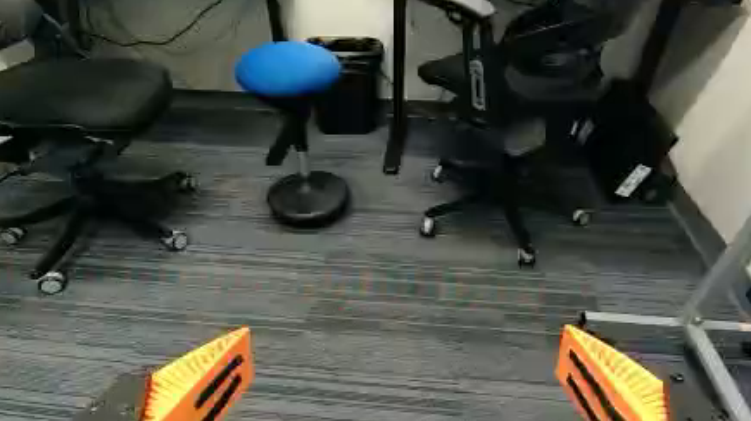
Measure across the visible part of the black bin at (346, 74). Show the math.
Actual size ~ 44.9 cm
Edge pixels: (346, 38), (346, 133)
Size in the image = 133 - 38 = 95 px
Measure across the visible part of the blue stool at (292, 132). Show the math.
Actual size ~ 61.4 cm
Edge pixels: (285, 41), (300, 227)
Size in the image = sqrt((300 - 285)**2 + (227 - 41)**2) = 187 px
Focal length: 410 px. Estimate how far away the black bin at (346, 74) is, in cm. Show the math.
Depth = focal length * actual size / size in the image = 410 * 44.9 / 95 = 193.8 cm
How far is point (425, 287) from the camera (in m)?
1.35
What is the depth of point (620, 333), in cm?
120.7
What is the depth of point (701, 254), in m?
1.48
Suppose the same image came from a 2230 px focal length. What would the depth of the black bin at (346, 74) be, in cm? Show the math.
Depth = focal length * actual size / size in the image = 2230 * 44.9 / 95 = 1054.0 cm
